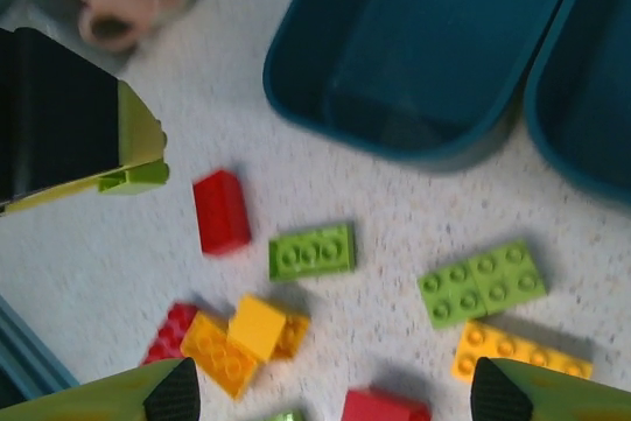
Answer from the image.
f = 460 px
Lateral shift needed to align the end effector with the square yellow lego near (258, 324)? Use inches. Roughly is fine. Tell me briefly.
Roughly 2 in left for the square yellow lego near (258, 324).
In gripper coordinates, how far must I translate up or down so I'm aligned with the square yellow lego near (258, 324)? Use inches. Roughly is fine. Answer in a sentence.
For the arm to point straight at the square yellow lego near (258, 324), its up/down shift in gripper coordinates is 5 in down.
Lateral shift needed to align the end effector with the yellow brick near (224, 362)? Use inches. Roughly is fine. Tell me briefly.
Roughly 3 in left for the yellow brick near (224, 362).
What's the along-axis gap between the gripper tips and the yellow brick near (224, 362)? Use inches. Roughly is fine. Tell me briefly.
7 in along the approach axis.
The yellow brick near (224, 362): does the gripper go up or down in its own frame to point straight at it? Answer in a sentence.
In the gripper frame, pointing straight at the yellow brick near (224, 362) requires the gripper to move down.
